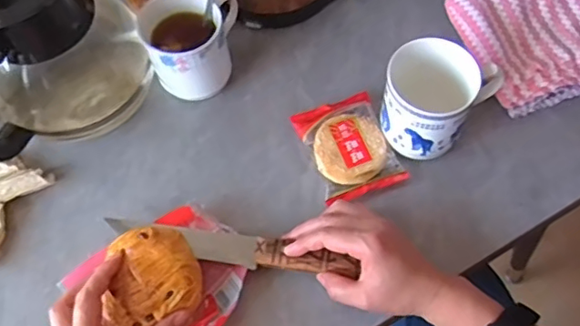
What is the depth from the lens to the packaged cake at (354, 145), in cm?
58.3
